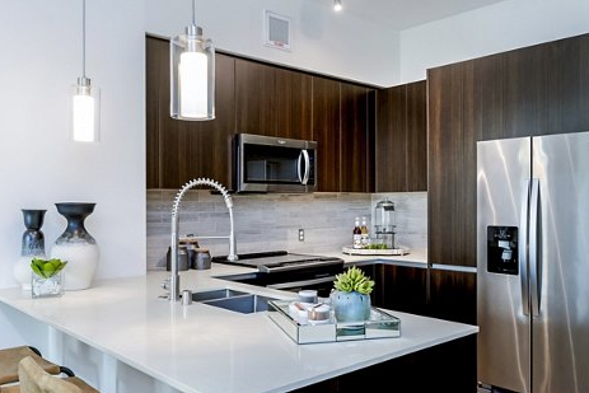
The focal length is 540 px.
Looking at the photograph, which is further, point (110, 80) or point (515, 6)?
point (515, 6)

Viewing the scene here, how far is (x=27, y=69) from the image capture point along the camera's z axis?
9.24 ft

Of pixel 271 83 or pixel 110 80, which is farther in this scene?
pixel 271 83

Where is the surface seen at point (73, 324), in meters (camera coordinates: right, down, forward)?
(-0.77, 0.45, 1.89)

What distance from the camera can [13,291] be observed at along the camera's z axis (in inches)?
103

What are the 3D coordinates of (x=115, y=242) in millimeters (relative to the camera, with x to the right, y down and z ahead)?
(-1030, 264, 3117)

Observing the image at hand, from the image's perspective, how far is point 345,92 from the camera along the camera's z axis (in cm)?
443

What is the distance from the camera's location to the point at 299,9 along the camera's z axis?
13.5ft

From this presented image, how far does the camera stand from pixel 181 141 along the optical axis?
3421mm

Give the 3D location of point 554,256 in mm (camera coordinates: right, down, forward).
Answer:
(1505, 347, 3092)

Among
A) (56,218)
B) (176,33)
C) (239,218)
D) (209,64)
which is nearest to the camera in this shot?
(209,64)

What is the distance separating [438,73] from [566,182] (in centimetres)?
124

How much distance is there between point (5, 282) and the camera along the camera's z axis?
2.72m

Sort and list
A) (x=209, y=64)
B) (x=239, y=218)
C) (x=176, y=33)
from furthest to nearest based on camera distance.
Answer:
1. (x=239, y=218)
2. (x=176, y=33)
3. (x=209, y=64)

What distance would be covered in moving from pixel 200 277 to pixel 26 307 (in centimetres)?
105

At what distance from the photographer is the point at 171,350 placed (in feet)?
5.12

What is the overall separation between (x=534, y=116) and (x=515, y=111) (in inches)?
5.1

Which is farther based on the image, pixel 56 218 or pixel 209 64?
pixel 56 218

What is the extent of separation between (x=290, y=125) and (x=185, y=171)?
963 mm

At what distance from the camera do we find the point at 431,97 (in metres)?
3.87

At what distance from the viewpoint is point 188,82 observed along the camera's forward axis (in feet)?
6.33

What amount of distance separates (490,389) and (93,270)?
8.36 ft

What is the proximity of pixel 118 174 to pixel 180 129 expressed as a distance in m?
0.50
